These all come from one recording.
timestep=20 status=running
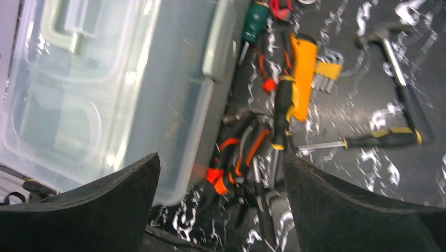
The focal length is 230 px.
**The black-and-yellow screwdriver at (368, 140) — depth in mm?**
Approx. 316 mm

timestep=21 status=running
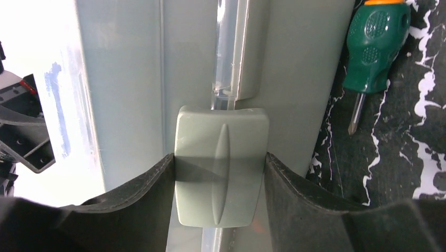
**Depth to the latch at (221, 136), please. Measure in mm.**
Approx. 129 mm

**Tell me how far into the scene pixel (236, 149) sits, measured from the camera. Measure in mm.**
Approx. 133 mm

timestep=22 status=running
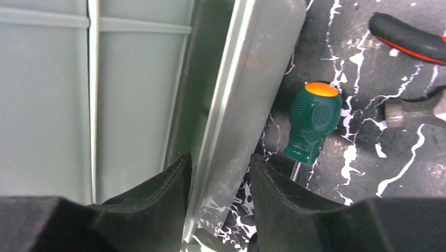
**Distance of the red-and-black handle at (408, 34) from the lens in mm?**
Approx. 123 mm

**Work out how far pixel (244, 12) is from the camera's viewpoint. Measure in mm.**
Approx. 113 mm

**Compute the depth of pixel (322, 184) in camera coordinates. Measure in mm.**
Approx. 195 mm

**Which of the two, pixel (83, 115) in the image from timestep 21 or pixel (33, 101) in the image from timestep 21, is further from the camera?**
Pixel (33, 101) in the image from timestep 21

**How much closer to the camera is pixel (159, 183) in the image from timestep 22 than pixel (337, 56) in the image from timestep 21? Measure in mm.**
100 mm

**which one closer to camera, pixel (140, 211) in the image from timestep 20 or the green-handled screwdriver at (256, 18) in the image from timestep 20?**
Pixel (140, 211) in the image from timestep 20

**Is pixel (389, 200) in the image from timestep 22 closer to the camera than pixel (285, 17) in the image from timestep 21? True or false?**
True

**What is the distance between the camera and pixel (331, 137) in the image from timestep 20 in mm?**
Approx. 333 mm

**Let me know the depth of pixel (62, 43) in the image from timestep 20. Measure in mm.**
Approx. 228 mm

